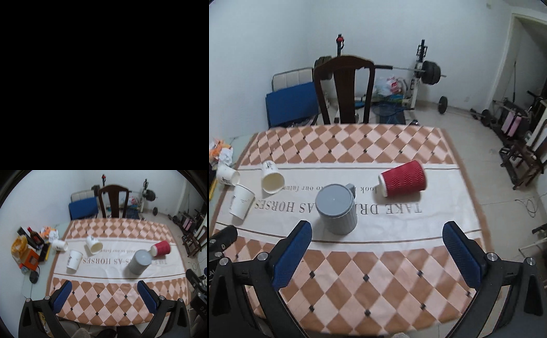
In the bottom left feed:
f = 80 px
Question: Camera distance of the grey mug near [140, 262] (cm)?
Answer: 27.9 cm

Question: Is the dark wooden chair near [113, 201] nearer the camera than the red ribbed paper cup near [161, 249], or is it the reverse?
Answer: the red ribbed paper cup

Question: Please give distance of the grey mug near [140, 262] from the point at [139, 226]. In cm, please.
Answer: 36.3 cm

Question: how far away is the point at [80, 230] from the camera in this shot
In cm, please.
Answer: 53.3 cm

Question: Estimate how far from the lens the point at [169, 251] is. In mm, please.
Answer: 337 mm

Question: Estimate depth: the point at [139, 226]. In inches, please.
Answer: 20.3 in

